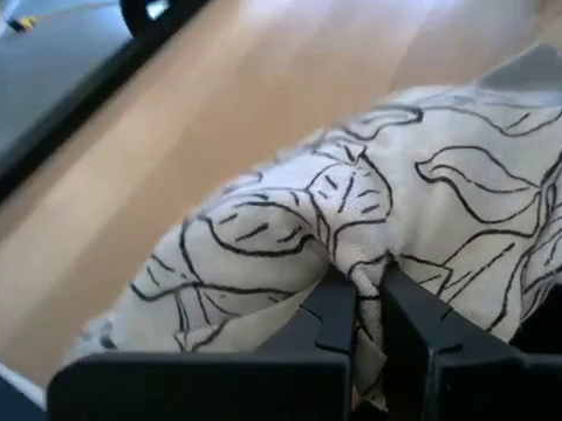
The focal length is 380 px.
Give me the range from the camera to the patterned garment at pixel (363, 271). (in m)
Answer:
0.092
Find the distance between the spot at pixel (393, 223) and the camera. (in m)
Answer:
0.110
The spot at pixel (561, 207) and the spot at pixel (382, 288): which is further from the camera?
Answer:
spot at pixel (561, 207)
